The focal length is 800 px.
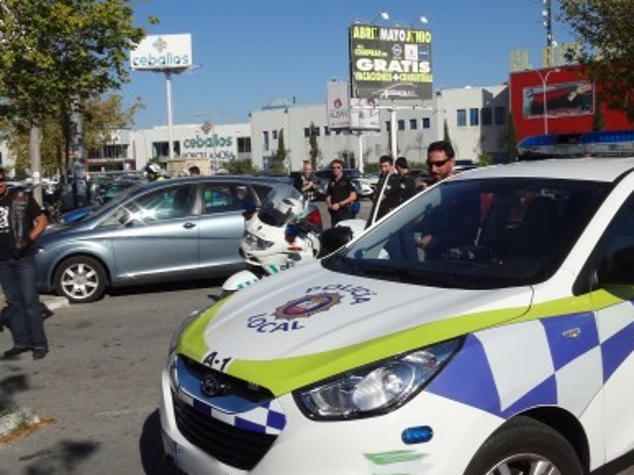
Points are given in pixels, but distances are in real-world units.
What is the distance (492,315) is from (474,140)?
6468 centimetres

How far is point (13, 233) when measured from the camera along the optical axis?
7.30 meters

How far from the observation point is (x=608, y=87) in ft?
75.6

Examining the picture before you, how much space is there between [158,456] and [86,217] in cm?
662

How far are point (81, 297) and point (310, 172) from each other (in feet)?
21.7

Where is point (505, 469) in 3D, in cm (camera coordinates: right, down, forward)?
(71, 87, 297)

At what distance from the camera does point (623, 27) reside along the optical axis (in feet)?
67.1

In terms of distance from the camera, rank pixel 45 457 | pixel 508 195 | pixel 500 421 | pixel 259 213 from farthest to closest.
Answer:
pixel 259 213, pixel 45 457, pixel 508 195, pixel 500 421

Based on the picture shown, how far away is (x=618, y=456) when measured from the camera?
3397 mm

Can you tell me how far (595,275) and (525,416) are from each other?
0.75m

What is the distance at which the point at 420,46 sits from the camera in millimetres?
46927

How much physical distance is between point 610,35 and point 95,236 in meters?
16.0

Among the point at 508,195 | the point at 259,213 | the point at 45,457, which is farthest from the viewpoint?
the point at 259,213

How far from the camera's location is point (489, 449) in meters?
2.88

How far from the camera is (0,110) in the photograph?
14577 mm

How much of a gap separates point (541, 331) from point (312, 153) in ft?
239

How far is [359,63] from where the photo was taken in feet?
147

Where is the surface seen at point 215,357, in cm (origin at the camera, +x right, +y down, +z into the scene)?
(-41, 49, 332)

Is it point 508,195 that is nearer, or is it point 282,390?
point 282,390

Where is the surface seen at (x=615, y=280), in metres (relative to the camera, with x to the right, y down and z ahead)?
(1.28, 0.19, 3.34)

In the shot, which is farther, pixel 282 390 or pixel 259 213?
pixel 259 213

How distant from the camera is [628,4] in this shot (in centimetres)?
2019

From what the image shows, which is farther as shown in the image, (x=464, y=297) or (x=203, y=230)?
(x=203, y=230)
